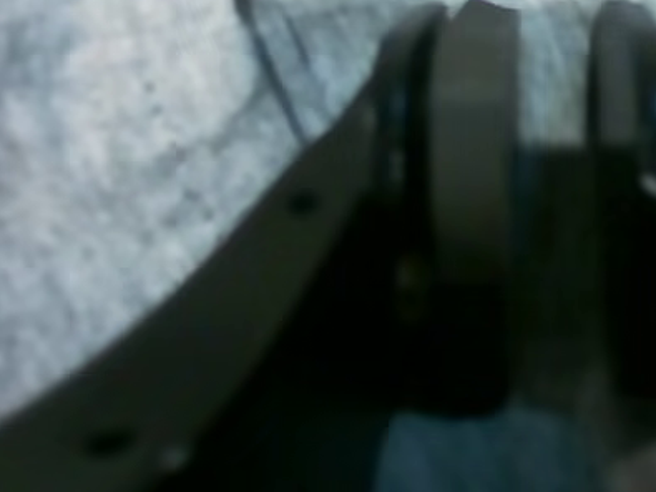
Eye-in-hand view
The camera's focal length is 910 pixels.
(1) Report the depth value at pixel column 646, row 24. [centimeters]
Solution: Depth: 10.1 cm.
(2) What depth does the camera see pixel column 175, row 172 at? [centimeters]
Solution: Roughly 12.6 cm.
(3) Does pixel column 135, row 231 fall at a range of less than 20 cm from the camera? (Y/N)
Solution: Y
